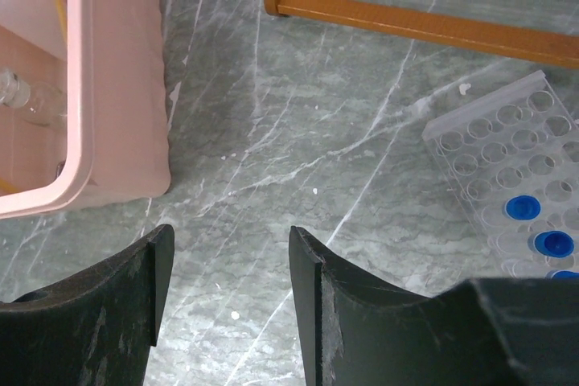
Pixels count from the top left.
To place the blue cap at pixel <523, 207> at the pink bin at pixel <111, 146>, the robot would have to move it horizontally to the left in the image.
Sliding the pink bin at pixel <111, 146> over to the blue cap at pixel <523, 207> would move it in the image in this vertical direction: down.
